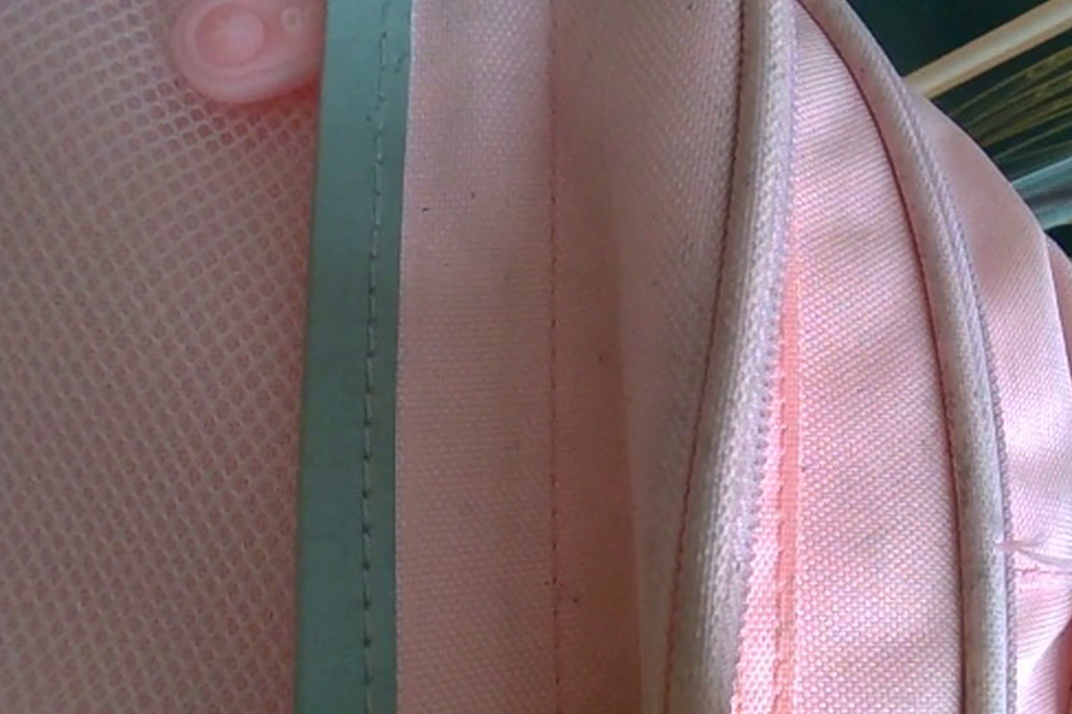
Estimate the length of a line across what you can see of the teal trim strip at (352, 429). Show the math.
Physical span ≈ 1.1 cm
Endpoints: (301, 428), (393, 430)
Span in pixels = √((393 − 301)² + (430 − 428)²) = 92 px
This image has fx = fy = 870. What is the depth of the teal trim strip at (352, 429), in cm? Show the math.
Distance from the camera = focal length × physical span / span in pixels = 870 × 1.1 / 92 = 10.4 cm
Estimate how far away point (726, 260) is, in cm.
9.0
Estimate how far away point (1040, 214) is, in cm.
80.8
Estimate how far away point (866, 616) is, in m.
0.117
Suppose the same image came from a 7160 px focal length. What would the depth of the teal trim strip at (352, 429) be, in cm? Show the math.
Distance from the camera = focal length × physical span / span in pixels = 7160 × 1.1 / 92 = 85.6 cm
